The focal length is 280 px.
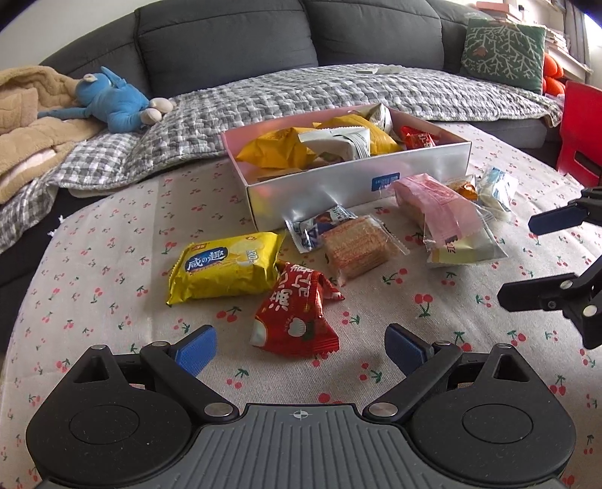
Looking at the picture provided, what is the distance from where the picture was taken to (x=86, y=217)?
311 millimetres

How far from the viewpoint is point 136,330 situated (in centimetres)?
17.4

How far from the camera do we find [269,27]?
0.666m

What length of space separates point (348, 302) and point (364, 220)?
0.199ft

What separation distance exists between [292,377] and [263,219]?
0.129 meters

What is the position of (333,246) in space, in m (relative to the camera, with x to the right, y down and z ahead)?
(0.022, -0.009, 0.191)

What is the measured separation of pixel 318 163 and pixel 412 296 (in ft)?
0.636

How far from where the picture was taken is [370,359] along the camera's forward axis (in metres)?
0.148

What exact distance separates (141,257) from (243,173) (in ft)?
0.522

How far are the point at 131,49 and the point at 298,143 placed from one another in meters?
0.827

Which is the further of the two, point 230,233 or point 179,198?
point 179,198

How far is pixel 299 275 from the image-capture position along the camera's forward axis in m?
0.156

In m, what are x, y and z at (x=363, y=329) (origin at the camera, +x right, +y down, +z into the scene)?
(0.037, 0.042, 0.163)

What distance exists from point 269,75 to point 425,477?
2.893 ft

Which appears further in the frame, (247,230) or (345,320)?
(247,230)

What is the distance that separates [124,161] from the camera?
0.394 m

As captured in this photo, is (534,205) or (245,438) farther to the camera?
(534,205)

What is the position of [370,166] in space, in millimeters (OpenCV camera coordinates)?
(59, -80, 227)

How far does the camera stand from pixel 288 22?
682 millimetres

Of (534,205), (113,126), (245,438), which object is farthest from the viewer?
(113,126)

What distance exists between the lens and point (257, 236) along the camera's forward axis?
0.205 m

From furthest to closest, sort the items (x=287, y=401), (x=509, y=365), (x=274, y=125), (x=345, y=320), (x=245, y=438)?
(x=274, y=125), (x=345, y=320), (x=287, y=401), (x=509, y=365), (x=245, y=438)

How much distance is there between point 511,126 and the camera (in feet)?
1.622
